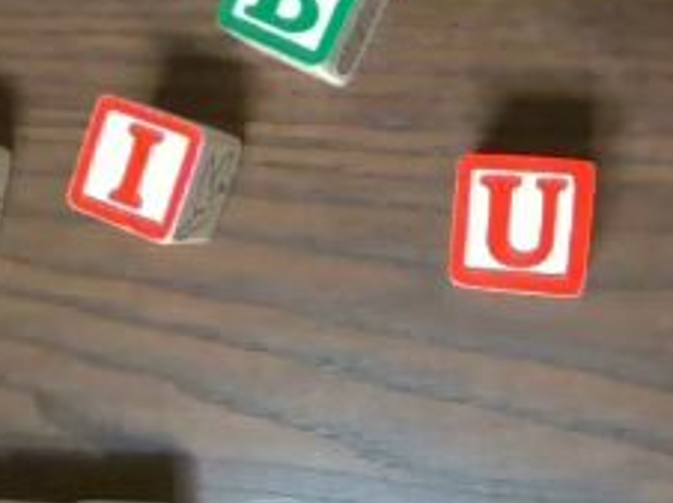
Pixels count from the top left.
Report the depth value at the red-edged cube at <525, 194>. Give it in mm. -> 215 mm.
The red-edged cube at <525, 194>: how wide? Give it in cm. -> 3.1 cm.
